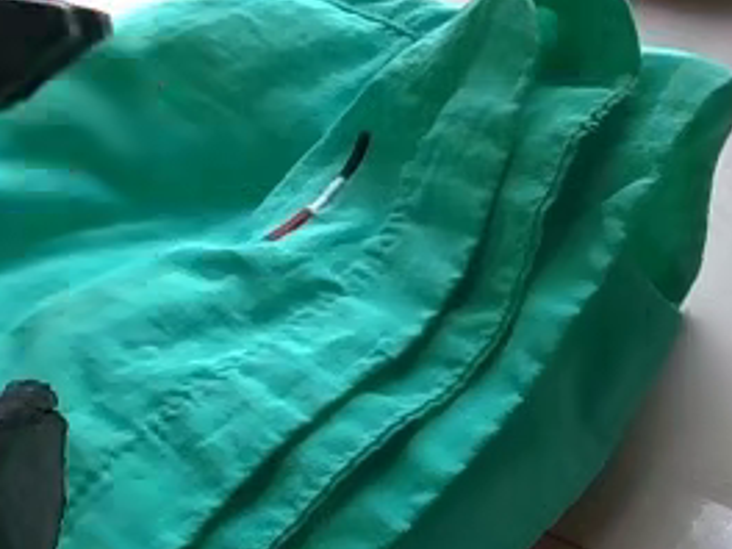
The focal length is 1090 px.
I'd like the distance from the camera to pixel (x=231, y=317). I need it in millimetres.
Approx. 247 millimetres.
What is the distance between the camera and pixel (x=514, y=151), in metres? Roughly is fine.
Approx. 0.25 metres.
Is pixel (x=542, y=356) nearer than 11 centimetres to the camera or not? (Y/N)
N.
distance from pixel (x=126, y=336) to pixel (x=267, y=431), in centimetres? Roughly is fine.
Approx. 5 centimetres.
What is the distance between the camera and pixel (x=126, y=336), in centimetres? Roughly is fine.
Approx. 25 centimetres.
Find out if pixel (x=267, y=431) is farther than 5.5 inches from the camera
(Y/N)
Y.
